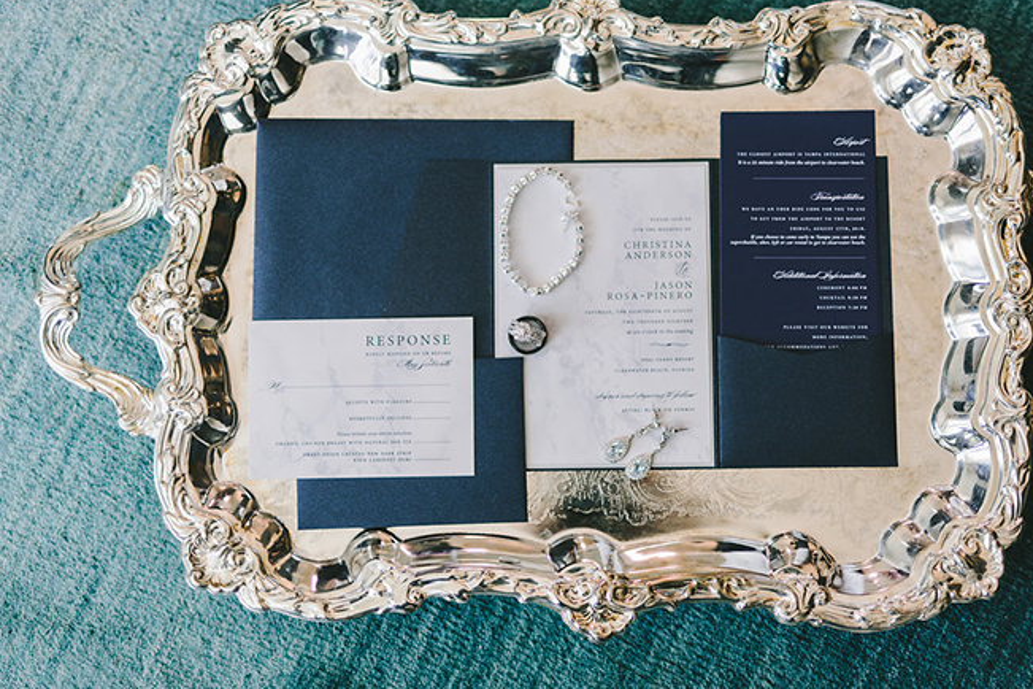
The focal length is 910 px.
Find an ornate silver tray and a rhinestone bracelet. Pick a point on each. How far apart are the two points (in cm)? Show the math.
Ornate silver tray: pixel (610, 515), depth ~ 52.1 cm
Rhinestone bracelet: pixel (565, 223), depth ~ 52.5 cm
Difference in the image plane ~ 17.0 cm
Depth difference = 52.5 - 52.1 = 0.4 cm
Total distance = sqrt(difference in the image plane**2 + depth difference**2) = sqrt(17.0**2 + 0.4**2) = 17.0 cm
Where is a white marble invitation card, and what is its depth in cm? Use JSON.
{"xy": [611, 308], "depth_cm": 52.6}
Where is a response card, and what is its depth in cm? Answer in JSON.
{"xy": [362, 397], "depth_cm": 51.8}
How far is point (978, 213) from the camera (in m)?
0.513
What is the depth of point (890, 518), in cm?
52.2
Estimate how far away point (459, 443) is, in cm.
52.0
